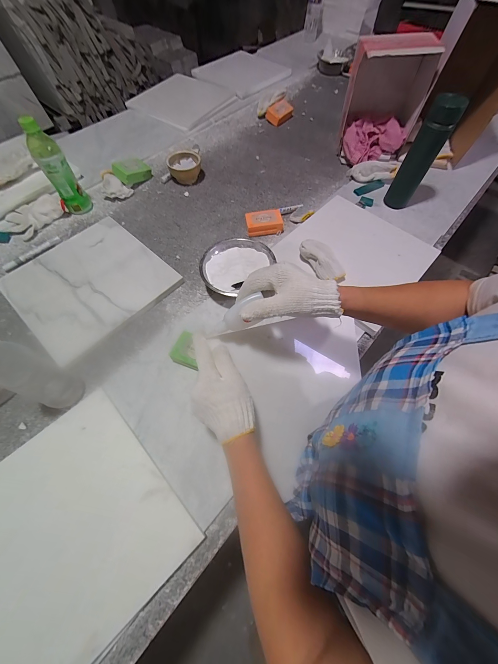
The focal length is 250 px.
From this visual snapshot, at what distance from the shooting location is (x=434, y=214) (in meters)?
0.684

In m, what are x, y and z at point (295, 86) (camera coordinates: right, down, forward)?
(0.198, -1.040, 1.062)

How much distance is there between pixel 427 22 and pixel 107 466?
1.806 meters

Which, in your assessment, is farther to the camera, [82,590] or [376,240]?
[376,240]

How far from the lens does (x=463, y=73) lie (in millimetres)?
626

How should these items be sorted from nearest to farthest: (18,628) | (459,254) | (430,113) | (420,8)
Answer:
(18,628)
(430,113)
(420,8)
(459,254)

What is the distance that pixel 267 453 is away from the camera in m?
0.390

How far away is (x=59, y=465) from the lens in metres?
0.400

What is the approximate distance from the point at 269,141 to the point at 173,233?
0.515m

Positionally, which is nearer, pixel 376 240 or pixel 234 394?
pixel 234 394

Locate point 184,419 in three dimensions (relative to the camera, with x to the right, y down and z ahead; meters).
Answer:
(-0.115, 0.156, 0.446)

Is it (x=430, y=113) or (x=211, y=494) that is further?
(x=430, y=113)

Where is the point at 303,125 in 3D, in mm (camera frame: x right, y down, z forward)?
(198, -750, 910)

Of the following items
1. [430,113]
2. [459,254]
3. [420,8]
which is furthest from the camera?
[459,254]

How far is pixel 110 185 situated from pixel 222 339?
0.640 metres

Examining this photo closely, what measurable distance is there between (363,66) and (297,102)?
1.436ft

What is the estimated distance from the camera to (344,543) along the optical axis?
0.172 metres

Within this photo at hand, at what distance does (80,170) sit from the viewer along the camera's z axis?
746 millimetres

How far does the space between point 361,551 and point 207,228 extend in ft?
2.256

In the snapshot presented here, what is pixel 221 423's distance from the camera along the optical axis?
318mm

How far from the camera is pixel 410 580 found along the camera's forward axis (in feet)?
0.432

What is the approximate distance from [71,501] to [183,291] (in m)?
0.419

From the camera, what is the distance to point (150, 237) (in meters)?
0.657
